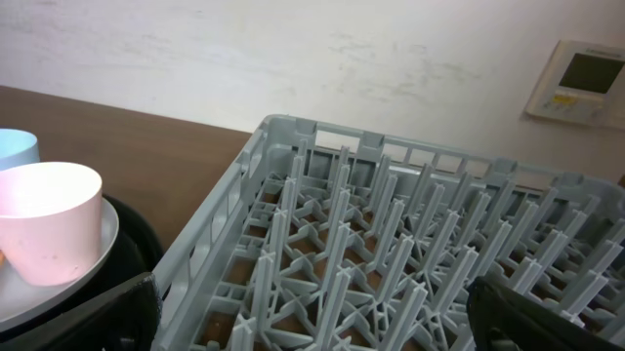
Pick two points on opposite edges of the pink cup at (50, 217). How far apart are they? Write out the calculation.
True span ≈ 10.4 cm
Edges: (50, 162), (50, 285)
Span in the image = 285 - 162 = 123 px
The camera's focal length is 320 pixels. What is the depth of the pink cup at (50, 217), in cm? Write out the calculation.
Depth = focal length · true span / span in the image = 320 · 10.4 / 123 = 27.1 cm
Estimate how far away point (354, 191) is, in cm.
47.3
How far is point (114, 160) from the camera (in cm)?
46.4
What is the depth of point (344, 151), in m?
0.435
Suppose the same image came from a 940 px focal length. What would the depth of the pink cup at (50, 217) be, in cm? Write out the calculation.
Depth = focal length · true span / span in the image = 940 · 10.4 / 123 = 79.5 cm
